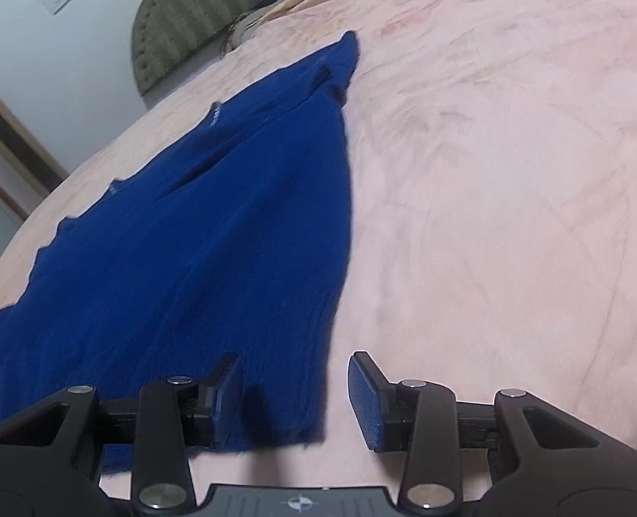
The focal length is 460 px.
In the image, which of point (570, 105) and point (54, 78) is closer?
point (570, 105)

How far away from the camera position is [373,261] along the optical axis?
0.632 ft

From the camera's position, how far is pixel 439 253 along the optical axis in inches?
6.86

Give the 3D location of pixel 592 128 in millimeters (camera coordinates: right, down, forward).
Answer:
(120, -56, 167)

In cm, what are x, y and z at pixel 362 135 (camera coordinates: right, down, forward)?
(2.7, -7.6, 27.2)

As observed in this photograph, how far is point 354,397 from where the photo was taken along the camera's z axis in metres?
0.132

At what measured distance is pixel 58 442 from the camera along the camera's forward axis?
63mm

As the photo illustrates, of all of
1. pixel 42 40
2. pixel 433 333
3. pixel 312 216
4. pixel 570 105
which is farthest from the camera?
pixel 42 40

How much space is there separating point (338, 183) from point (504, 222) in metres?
0.103

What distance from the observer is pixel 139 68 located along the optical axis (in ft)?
4.839

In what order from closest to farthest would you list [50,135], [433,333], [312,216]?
[433,333] < [312,216] < [50,135]

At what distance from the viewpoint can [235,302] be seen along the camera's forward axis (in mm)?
218

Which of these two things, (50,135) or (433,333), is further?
(50,135)

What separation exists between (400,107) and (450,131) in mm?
55

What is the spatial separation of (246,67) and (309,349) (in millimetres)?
576

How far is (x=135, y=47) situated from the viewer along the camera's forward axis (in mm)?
1430

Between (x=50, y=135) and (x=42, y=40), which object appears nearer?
(x=42, y=40)

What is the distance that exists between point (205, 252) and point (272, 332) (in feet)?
0.277

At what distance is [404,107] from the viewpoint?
0.265 m

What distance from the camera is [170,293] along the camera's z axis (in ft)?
0.800

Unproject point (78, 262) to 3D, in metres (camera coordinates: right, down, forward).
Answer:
(-0.222, 0.004, 0.381)

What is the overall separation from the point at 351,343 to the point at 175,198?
0.707ft

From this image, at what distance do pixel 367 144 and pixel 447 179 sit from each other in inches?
2.96
